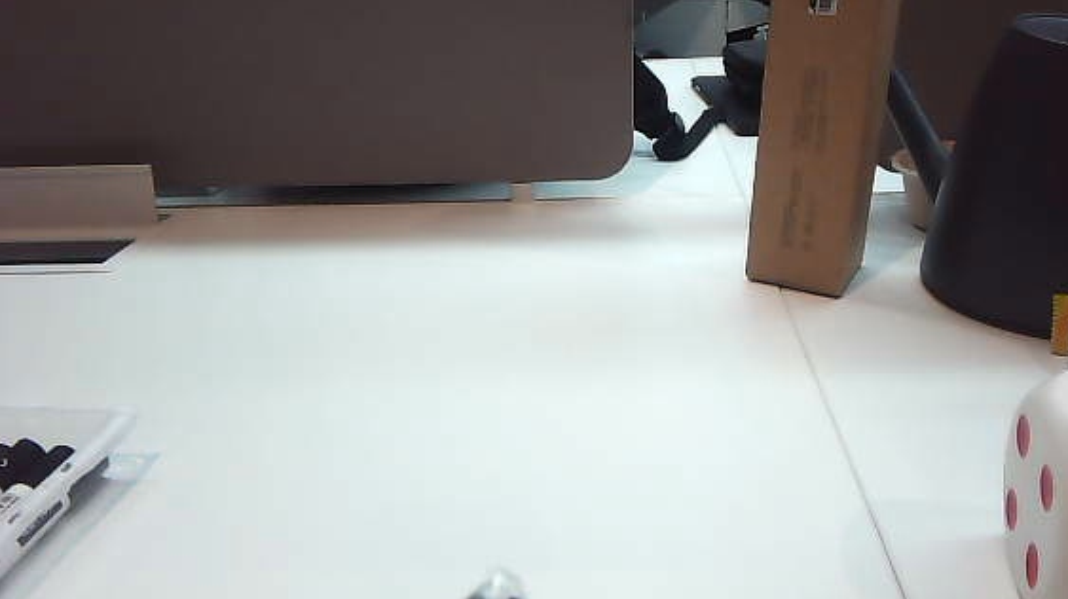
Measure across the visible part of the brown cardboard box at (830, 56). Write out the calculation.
Real size: about 7.5 cm
Edges: (768, 49), (890, 63)
Size in pixels = sqrt((890 - 768)^2 + (63 - 49)^2) = 123 px
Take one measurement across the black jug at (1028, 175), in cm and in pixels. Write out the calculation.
Real size: about 19.3 cm
Edges: (1028, 16), (1028, 332)
Size in pixels = 332 - 16 = 316 px
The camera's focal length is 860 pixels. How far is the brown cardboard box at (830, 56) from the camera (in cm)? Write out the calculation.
Depth = focal length * real size / size in pixels = 860 * 7.5 / 123 = 52.4 cm
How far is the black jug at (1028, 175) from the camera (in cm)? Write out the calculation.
Depth = focal length * real size / size in pixels = 860 * 19.3 / 316 = 52.5 cm
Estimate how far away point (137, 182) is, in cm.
75.5
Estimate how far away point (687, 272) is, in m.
0.639
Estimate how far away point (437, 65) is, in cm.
73.9
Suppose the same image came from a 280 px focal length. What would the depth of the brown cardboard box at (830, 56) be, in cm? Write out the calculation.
Depth = focal length * real size / size in pixels = 280 * 7.5 / 123 = 17.1 cm
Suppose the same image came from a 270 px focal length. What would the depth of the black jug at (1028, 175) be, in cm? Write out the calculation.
Depth = focal length * real size / size in pixels = 270 * 19.3 / 316 = 16.5 cm
